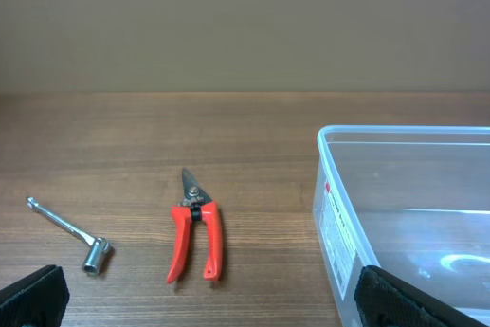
Query: Which side of the image centre is crowded by the printed label at x=340, y=247, left or right?
[A] left
[B] right
Result: [B]
Query: Gust hitting the container at x=414, y=209 on its outward-facing side: would it move left or right in the photo?
[A] left
[B] right
Result: [A]
Query: Between saying the printed label at x=340, y=247 is on the photo's right and saying it is on the photo's left, which is accurate, the first or the second?
[A] the second
[B] the first
Result: [B]
Query: If only the left half of the picture were blacked out, would the container at x=414, y=209 be mostly blacked out too?
[A] no
[B] yes
Result: [A]
Query: Would `dist(the red pliers at x=197, y=208) > dist(the printed label at x=340, y=247)` evaluate to true, with dist measured from the camera?
[A] no
[B] yes
Result: [B]
Query: If you set aside whichever of the printed label at x=340, y=247 and the red pliers at x=197, y=208 is farther from the camera, is the red pliers at x=197, y=208 what remains?
[A] yes
[B] no
Result: [B]
